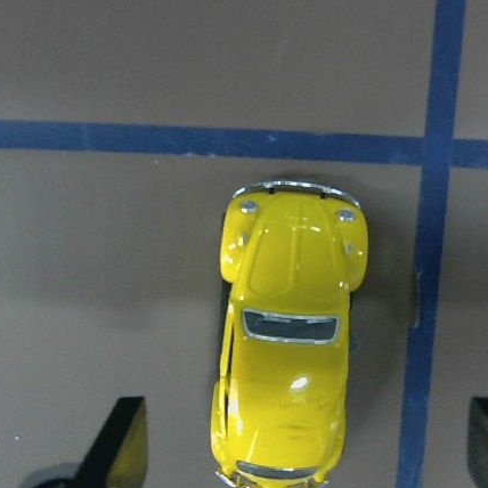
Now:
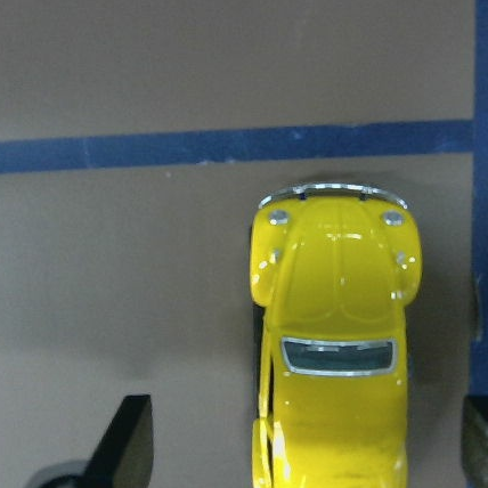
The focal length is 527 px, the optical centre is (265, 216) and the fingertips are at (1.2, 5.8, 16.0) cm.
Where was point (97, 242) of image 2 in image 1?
[90, 216]
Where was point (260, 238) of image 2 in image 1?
[231, 223]
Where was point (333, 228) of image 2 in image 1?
[294, 220]
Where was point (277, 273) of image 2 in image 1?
[243, 254]
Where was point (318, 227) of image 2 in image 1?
[282, 218]
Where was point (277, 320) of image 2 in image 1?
[240, 294]
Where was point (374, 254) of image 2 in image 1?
[327, 245]
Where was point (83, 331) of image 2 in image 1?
[72, 291]
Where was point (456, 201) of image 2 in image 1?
[404, 205]
